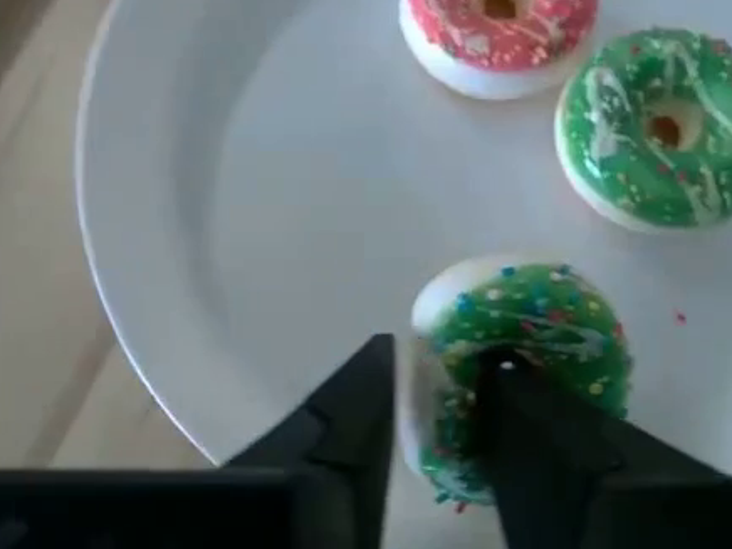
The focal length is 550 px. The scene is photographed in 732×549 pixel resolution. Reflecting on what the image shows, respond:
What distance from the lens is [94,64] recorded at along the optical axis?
0.132m

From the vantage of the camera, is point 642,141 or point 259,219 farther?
point 259,219

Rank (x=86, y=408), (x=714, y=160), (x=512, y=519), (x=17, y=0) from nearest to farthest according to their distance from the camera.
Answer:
(x=512, y=519) < (x=714, y=160) < (x=86, y=408) < (x=17, y=0)

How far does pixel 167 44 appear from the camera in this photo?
5.42 inches

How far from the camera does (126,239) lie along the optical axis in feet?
0.420

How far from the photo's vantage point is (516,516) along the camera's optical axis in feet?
0.256

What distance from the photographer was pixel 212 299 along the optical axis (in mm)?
134

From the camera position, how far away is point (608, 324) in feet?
0.323

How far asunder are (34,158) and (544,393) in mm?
151

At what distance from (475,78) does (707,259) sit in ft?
0.228

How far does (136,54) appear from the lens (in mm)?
135

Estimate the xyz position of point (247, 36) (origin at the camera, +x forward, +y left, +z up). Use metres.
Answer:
(0.144, 0.031, 0.063)

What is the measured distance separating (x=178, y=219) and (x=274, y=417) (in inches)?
2.13

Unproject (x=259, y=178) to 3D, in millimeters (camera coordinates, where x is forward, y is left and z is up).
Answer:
(140, 27, 24)

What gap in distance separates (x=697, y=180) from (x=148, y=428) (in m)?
0.139

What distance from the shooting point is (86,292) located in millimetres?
145

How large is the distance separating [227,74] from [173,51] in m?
0.014

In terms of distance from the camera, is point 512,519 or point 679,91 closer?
point 512,519

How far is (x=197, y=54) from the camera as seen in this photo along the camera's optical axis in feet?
0.460

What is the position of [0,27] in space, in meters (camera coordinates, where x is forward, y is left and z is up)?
(0.168, 0.110, 0.075)

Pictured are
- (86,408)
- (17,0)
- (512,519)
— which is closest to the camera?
(512,519)

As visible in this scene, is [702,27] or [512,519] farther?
[702,27]

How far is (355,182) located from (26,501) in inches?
4.39
